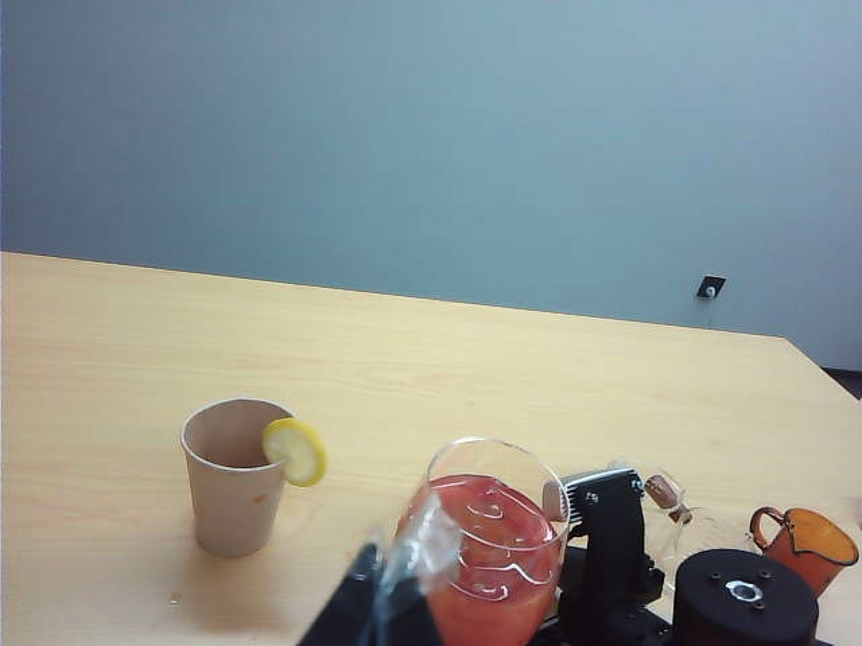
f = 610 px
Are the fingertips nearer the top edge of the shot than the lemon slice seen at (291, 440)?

no

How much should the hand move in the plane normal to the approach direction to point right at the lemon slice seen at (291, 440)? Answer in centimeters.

9.0 cm left and 17.7 cm down

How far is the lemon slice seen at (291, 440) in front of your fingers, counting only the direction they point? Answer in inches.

about 9.5 in

